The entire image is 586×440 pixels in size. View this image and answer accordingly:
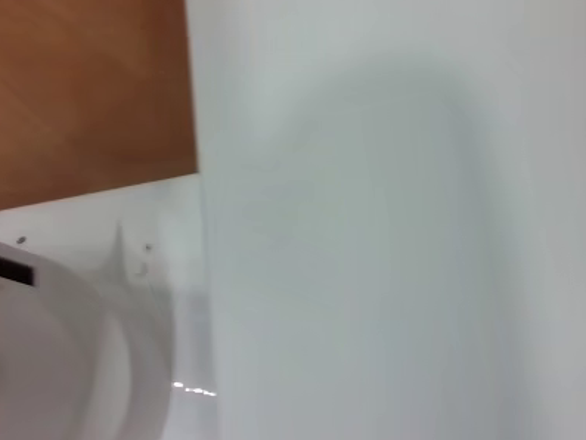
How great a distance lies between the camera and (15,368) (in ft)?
2.41

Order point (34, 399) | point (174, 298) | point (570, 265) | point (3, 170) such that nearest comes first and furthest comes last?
point (570, 265) < point (34, 399) < point (174, 298) < point (3, 170)

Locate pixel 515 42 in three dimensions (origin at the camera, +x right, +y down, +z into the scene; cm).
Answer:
(8.2, -6.6, 32.6)

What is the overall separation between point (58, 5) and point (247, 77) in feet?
3.71

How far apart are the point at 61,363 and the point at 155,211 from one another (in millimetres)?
203

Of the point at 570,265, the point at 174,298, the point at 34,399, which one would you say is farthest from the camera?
the point at 174,298

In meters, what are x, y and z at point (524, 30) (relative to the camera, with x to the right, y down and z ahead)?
(0.086, -0.070, 0.326)

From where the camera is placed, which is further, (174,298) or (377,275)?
(174,298)

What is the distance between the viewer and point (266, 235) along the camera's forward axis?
1.093ft

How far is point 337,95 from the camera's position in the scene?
1.113ft

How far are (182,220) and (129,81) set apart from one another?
0.49 meters

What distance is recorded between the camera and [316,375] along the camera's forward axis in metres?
0.32

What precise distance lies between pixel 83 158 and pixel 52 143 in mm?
57

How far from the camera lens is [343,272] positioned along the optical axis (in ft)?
1.06

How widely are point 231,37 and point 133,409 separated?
0.53m

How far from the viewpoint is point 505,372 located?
300mm

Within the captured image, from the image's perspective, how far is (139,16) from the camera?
135.4 cm

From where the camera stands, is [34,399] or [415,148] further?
[34,399]

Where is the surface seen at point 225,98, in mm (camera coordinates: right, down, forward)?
(-26, -48, 351)

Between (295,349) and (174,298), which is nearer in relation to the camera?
(295,349)

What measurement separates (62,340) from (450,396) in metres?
0.54

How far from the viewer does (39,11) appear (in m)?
1.40

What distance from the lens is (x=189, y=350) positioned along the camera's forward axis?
87.7 centimetres
